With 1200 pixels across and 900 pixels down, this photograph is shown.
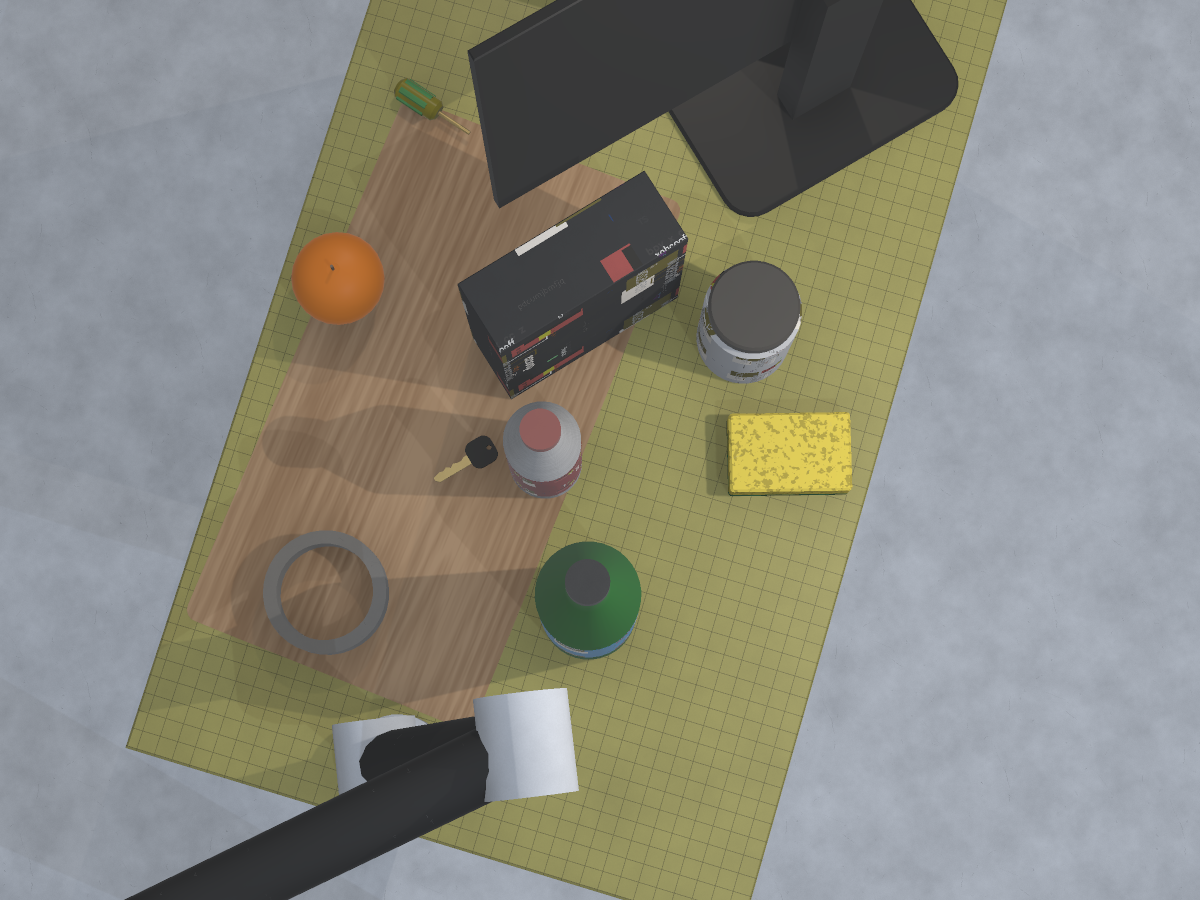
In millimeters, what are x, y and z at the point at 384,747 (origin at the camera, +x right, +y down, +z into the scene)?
(-147, 202, 1483)

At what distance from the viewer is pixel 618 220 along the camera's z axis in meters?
1.57

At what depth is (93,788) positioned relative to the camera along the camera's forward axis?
8.487ft

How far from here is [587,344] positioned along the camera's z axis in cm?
172.6

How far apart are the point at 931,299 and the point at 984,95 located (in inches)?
10.56

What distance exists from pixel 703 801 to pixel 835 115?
565 mm

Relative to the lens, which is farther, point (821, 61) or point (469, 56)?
point (821, 61)

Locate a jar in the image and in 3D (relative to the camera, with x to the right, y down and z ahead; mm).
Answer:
[748,321], at (111, -96, 1630)

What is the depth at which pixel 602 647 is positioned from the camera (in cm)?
156.7

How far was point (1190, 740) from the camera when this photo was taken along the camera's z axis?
259.8 cm

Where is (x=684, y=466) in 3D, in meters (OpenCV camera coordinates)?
(0.068, 0.013, 1.751)

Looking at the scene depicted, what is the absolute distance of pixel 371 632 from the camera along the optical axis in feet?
5.62

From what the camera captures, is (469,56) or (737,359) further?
(737,359)

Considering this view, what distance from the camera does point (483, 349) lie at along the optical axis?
1718 millimetres

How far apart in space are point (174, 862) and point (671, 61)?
140.8 centimetres

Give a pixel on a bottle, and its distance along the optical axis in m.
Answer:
(543, 449), 1.570 m

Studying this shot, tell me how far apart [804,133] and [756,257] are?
0.358 ft

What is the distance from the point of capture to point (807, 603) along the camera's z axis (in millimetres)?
1736

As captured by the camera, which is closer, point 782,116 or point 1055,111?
point 782,116
